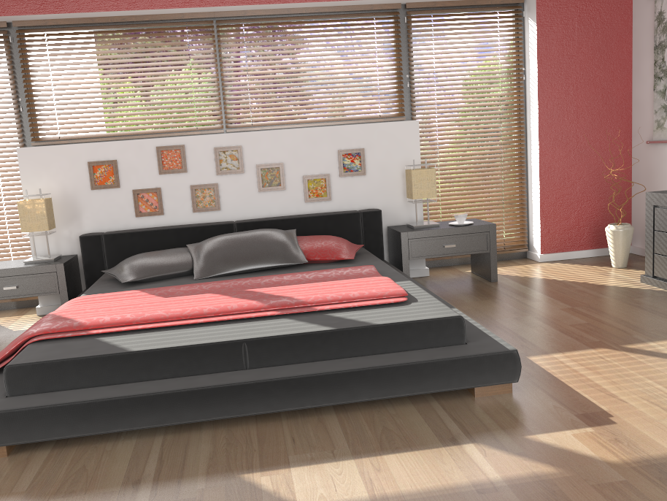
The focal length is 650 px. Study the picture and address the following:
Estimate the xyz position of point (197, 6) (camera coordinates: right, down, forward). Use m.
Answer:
(-0.97, -1.75, 4.63)

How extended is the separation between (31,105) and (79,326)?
2595mm

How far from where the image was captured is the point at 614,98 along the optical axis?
5.22 m

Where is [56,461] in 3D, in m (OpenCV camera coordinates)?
(-1.00, 0.76, 2.31)

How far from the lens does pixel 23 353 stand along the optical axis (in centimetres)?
261

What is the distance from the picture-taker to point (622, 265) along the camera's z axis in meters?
4.86

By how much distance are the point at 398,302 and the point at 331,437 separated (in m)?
0.84

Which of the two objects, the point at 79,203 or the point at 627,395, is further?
the point at 79,203

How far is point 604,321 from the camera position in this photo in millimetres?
3554

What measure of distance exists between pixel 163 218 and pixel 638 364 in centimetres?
326

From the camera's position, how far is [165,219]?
4712 millimetres

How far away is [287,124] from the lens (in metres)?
5.05

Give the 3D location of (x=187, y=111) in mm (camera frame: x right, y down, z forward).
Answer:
(-1102, -1052, 4885)

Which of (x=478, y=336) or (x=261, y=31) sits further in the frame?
(x=261, y=31)

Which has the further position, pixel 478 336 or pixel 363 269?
pixel 363 269

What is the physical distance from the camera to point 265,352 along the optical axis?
2601mm

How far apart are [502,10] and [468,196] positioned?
150 cm

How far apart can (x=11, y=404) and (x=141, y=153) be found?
102 inches

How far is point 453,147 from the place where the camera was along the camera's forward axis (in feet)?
17.2

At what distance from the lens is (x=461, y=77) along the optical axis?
5.20 meters

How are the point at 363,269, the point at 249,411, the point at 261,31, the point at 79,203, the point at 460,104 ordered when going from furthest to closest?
the point at 460,104 → the point at 261,31 → the point at 79,203 → the point at 363,269 → the point at 249,411

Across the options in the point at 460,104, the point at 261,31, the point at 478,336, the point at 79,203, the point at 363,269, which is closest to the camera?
the point at 478,336

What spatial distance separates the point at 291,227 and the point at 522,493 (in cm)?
303
